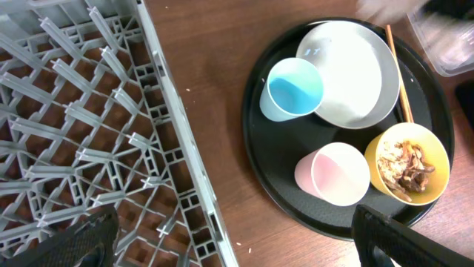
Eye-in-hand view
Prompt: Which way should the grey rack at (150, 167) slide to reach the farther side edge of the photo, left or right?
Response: right

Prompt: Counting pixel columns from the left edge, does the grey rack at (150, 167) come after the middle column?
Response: no

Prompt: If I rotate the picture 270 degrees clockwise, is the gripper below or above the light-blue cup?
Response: below

